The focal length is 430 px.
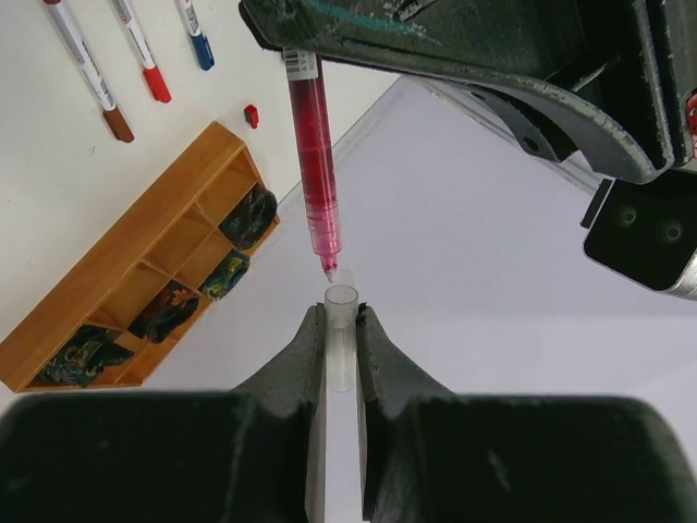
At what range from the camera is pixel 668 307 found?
2.591 ft

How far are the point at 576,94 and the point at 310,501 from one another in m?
0.116

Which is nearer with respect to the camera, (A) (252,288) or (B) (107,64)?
(B) (107,64)

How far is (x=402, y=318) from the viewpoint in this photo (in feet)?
2.570

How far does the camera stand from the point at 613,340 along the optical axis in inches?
30.29

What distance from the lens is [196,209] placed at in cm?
49.3

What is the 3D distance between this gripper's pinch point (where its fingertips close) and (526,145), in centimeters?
9.4

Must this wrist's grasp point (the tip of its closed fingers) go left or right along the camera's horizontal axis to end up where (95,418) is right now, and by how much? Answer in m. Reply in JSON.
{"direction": "left", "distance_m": 0.018}

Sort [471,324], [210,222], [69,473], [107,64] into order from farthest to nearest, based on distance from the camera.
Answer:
[471,324], [210,222], [107,64], [69,473]

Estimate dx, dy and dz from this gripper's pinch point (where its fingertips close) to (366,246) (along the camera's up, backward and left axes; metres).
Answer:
(0.048, -0.678, -0.037)

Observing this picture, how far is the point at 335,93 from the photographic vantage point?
0.708 m

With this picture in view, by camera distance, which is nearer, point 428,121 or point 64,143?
point 64,143

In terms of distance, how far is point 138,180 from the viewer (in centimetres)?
44.4

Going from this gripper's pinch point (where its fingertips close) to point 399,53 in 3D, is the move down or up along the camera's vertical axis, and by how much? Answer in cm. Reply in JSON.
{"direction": "up", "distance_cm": 6.9}

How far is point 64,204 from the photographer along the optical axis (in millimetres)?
383

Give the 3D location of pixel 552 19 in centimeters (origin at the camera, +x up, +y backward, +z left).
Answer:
(6.4, -11.0, -5.4)

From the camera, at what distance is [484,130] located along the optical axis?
3.018 feet

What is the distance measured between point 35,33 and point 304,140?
0.905ft

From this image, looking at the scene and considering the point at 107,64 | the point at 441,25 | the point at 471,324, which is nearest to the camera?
the point at 441,25

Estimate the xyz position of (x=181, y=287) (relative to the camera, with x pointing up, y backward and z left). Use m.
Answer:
(-0.031, -0.550, 0.216)

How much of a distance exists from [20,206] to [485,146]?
821 mm

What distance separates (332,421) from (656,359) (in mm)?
590

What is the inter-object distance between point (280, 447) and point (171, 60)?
1.373 feet

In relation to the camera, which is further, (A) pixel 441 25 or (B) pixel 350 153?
(B) pixel 350 153

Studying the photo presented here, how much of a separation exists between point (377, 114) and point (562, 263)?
487 millimetres

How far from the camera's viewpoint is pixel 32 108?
0.304 meters

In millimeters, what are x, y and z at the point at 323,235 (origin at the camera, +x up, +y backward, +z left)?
(8, -130, 7)
